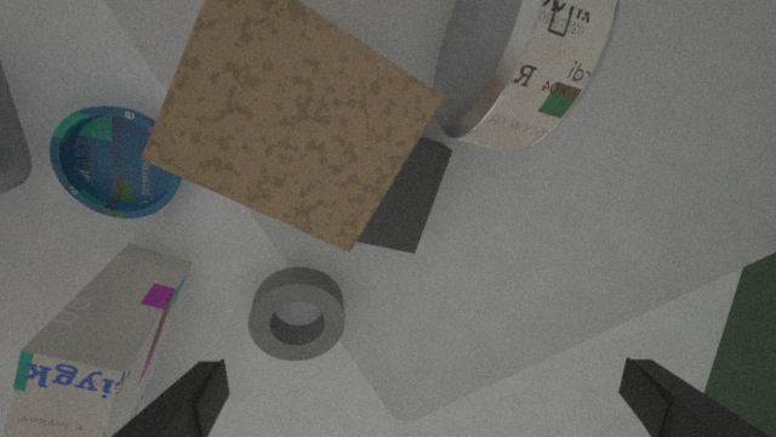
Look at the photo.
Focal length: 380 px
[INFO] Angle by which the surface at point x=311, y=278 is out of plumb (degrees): 0°
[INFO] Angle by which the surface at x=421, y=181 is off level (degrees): 0°
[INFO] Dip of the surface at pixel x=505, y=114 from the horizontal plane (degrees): 39°
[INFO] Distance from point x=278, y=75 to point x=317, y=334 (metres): 0.174 meters
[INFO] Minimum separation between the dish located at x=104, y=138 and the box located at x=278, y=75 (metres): 0.026 meters
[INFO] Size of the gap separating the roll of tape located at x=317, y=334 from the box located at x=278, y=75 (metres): 0.064 meters
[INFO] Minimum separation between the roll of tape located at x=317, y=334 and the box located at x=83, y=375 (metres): 0.039 meters
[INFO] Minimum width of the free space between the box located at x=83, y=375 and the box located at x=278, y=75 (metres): 0.088 meters
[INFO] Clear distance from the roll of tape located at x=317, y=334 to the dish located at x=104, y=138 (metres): 0.069 meters
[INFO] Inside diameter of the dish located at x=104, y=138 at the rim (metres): 0.047 meters
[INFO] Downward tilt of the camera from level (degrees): 65°
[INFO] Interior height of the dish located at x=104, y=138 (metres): 0.010 meters
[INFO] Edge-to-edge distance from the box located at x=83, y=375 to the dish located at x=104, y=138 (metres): 0.021 meters
